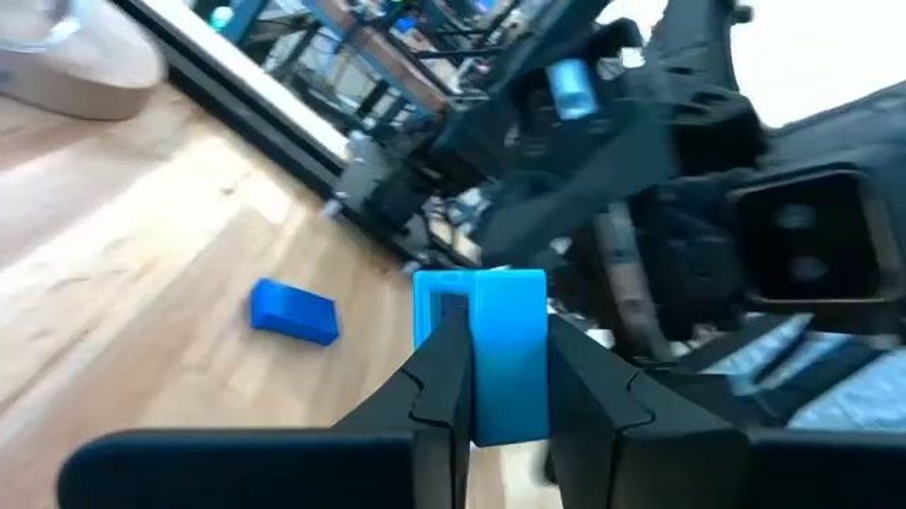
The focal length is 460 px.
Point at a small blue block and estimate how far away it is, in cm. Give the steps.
Location: (290, 311)
Edges: (250, 300), (335, 321)
Size in pixels = sqrt((335 - 250)^2 + (321 - 300)^2) = 88 px
Actual size: about 6.2 cm
Depth = focal length * actual size / size in pixels = 460 * 6.2 / 88 = 32.4 cm
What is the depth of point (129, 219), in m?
0.296
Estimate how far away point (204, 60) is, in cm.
46.9
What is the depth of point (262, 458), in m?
0.035
